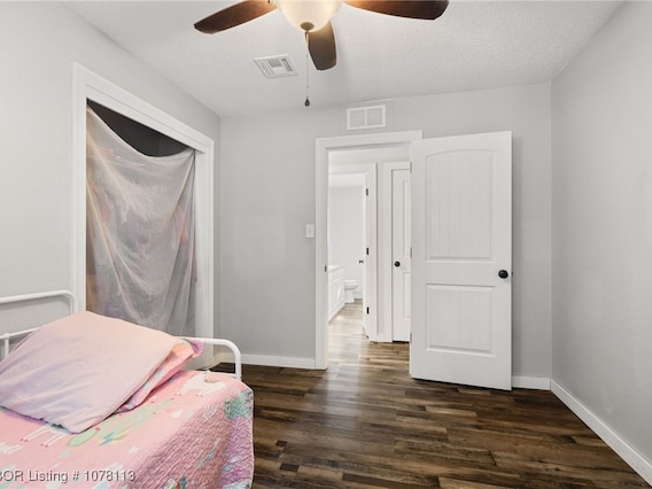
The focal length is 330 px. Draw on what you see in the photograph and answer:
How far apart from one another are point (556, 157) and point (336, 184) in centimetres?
450

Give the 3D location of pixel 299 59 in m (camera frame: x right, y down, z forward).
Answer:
(-0.19, -1.30, 2.32)

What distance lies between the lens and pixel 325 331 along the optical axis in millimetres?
3113

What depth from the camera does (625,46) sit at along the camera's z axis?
71.4 inches

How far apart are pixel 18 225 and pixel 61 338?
2.12 feet

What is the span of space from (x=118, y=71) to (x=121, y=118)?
26.7 inches

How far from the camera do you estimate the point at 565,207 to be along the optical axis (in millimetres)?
2464

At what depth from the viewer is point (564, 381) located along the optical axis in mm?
2478

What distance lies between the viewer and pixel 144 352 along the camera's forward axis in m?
1.34

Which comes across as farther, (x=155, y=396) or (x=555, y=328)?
(x=555, y=328)

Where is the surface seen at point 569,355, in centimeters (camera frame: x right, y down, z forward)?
(175, 80, 240)

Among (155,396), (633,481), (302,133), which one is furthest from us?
(302,133)

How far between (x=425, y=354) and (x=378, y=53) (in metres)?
2.37

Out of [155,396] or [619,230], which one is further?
[619,230]

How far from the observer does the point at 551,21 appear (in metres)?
1.94

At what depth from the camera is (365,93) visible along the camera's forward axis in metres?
2.84

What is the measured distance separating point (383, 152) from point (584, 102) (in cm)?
202

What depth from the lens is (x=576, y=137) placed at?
91.0 inches

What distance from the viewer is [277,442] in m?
1.91

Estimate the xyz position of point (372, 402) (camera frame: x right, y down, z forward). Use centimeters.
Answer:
(34, 115, 243)

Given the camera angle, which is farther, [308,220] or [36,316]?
[308,220]

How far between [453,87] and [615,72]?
1.08 m

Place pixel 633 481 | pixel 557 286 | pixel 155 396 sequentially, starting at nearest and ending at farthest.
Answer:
pixel 155 396
pixel 633 481
pixel 557 286
